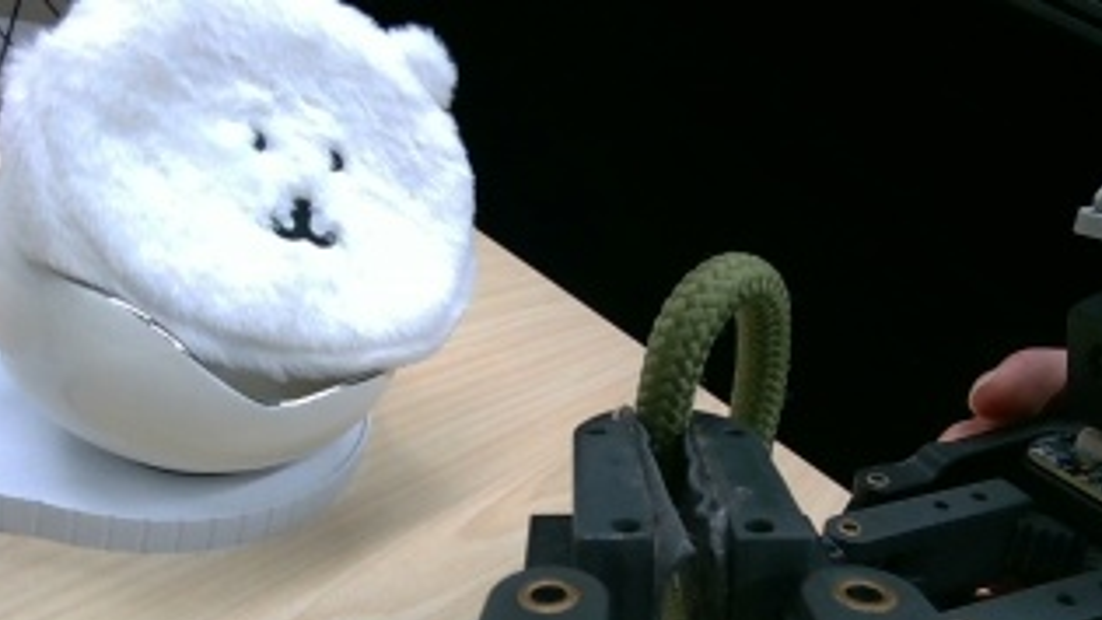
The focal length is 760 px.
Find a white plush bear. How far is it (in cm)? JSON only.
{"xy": [236, 169], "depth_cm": 22.9}
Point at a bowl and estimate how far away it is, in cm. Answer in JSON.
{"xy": [187, 415], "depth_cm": 22.2}
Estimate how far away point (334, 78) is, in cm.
25.3
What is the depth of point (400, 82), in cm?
26.7
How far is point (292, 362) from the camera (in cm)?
23.8
